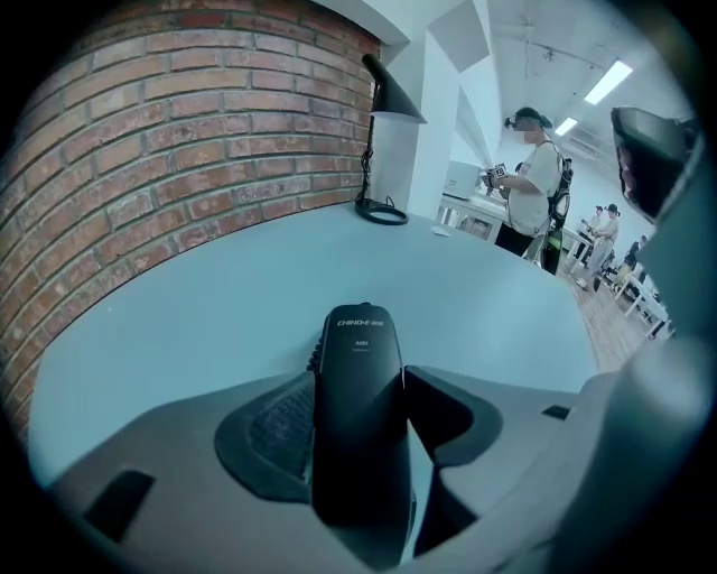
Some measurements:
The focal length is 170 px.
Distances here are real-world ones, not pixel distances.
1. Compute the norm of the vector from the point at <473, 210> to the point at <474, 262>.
about 95.1 centimeters
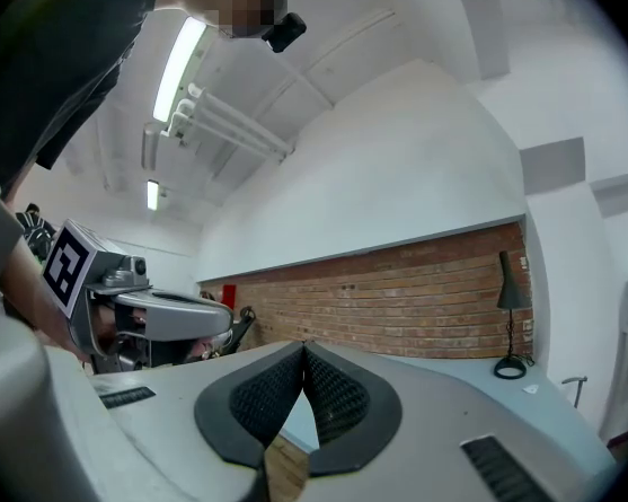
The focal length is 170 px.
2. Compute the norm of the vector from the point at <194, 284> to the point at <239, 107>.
about 445.6 centimeters
